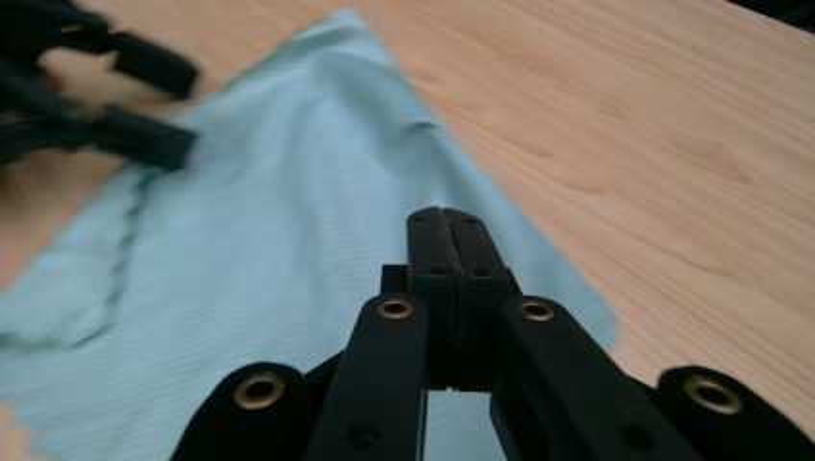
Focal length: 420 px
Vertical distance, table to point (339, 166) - 0.000 m
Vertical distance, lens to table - 0.157 m
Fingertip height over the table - 0.061 m
